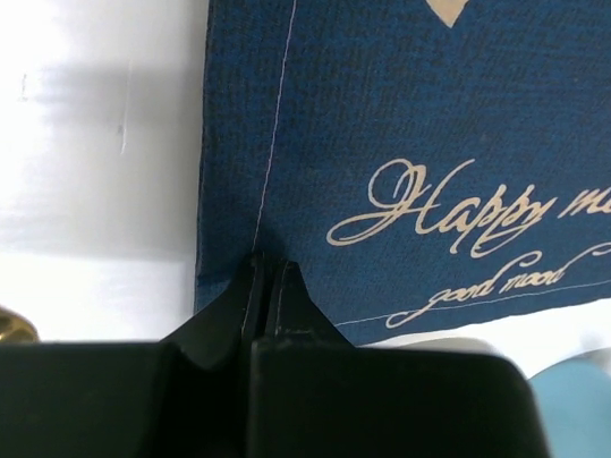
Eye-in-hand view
The point at x=425, y=285 vs the point at x=15, y=134: is the first one nearer the camera?
=> no
How far away does the point at x=261, y=205 sit from the point where this was shot, in millimeters?
=> 128 mm
Let me check the distance from the point at x=261, y=205 to the point at x=15, y=134. In millimeters, please.
=> 63 mm
What's the camera depth reading for the point at x=604, y=36, in millimeters?
=> 127 mm
